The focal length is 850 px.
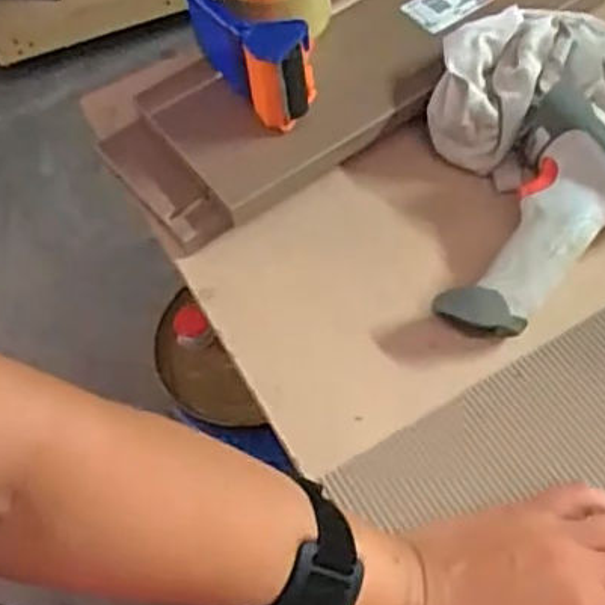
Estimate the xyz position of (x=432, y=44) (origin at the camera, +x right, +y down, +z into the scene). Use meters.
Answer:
(0.093, -0.186, 0.607)

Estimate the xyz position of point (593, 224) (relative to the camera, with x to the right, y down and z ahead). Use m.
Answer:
(0.174, -0.047, 0.509)

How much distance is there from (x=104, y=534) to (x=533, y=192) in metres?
0.33

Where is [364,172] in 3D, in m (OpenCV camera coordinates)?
(0.043, -0.090, 0.590)

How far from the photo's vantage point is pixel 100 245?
158.6 centimetres

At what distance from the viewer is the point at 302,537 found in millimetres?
365

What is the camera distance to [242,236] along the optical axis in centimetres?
56.1

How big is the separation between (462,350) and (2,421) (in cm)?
29.2

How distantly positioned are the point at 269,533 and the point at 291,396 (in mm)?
149

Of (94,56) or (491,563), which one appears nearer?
(491,563)

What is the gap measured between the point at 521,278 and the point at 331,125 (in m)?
0.16

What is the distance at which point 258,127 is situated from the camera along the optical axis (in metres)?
0.57

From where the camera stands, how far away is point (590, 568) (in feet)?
1.30

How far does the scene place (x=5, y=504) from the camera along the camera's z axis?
0.979 feet

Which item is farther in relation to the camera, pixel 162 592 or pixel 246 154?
pixel 246 154

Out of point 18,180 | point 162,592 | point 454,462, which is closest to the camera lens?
point 162,592

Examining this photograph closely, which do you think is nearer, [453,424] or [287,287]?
[453,424]

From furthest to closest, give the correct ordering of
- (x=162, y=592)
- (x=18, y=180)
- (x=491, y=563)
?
(x=18, y=180)
(x=491, y=563)
(x=162, y=592)

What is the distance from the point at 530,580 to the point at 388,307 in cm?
19.0

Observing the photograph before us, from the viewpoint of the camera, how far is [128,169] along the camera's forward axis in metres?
0.58

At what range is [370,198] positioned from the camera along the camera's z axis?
0.58m

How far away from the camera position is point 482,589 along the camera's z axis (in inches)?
15.52

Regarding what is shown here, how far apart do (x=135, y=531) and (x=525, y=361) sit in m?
0.26
